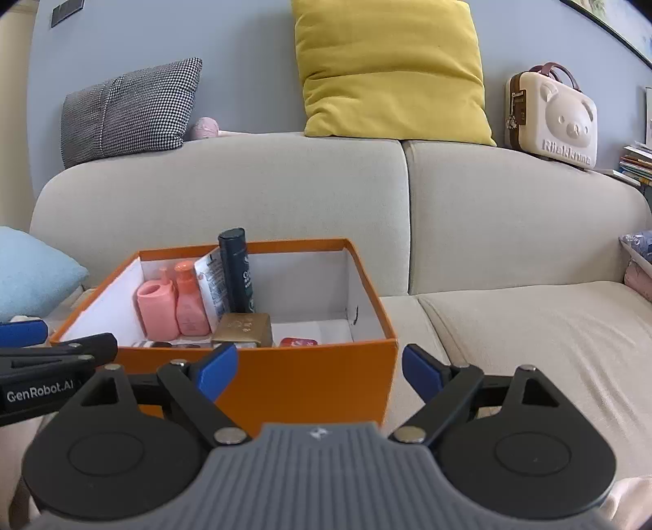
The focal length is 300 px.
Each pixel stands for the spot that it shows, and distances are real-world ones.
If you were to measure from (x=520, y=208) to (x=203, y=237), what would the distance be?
61.5 centimetres

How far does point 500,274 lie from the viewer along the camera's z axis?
52.0cm

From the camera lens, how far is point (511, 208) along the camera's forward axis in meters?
0.505

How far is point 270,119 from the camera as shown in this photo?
0.616m

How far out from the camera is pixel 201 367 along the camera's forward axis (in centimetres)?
9.2

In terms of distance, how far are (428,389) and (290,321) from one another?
12.93 inches

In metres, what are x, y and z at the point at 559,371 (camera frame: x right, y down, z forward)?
(0.304, 0.125, 0.290)

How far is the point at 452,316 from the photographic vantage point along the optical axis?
0.432 meters

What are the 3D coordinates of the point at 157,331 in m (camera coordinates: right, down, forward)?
(-0.215, 0.072, 0.342)

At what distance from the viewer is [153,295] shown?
13.00 inches

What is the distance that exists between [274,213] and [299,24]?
430mm

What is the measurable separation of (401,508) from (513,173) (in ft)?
2.113

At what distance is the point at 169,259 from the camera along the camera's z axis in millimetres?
357

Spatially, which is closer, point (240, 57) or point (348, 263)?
point (348, 263)

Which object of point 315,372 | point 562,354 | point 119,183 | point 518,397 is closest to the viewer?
point 518,397

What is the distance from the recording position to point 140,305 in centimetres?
32.9

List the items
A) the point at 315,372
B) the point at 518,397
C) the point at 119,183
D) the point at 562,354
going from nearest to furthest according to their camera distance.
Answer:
1. the point at 518,397
2. the point at 315,372
3. the point at 562,354
4. the point at 119,183

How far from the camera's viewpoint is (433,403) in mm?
68

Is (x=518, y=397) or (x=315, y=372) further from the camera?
(x=315, y=372)

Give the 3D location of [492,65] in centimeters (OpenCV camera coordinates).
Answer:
(42.5, -53.1, 54.0)

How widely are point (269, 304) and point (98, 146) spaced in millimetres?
578

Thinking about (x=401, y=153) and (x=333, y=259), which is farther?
(x=401, y=153)

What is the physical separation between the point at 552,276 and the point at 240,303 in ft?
2.031
